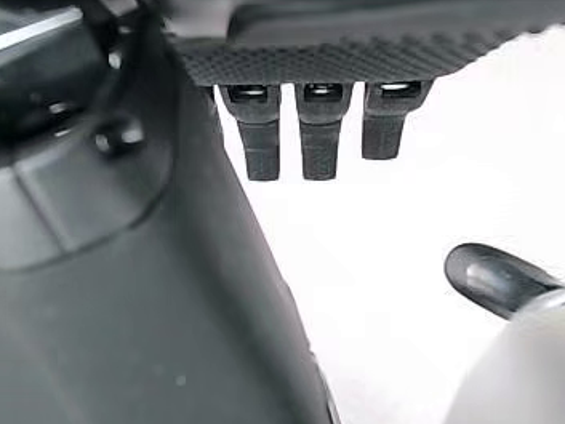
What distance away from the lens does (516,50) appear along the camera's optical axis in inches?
21.64

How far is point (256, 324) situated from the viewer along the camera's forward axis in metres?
0.073

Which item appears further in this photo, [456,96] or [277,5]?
[456,96]

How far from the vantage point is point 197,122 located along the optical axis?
0.066 m

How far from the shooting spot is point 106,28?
0.182ft

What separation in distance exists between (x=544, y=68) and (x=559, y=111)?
0.050 meters

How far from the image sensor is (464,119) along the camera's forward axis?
1.854 ft

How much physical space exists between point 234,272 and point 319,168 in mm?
118

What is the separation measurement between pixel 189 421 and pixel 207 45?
0.057 m

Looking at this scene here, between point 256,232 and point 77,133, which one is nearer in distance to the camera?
point 77,133

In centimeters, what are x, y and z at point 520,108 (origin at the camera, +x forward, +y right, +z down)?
(54.4, 25.8, -11.3)

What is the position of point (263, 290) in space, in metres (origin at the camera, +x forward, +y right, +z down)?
(0.076, -0.003, 0.012)

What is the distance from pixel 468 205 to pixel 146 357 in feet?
1.786

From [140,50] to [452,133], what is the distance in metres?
0.558

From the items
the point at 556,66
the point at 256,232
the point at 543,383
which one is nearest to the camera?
the point at 256,232

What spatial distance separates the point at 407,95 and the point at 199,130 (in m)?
0.079

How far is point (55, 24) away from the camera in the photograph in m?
0.052

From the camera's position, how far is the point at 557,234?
526mm

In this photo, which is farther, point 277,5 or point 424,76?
point 424,76

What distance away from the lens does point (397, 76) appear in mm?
98

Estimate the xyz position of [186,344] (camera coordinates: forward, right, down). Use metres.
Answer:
(0.066, -0.013, 0.018)

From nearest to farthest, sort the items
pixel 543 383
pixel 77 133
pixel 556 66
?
1. pixel 77 133
2. pixel 543 383
3. pixel 556 66

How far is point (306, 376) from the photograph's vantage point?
0.287 feet
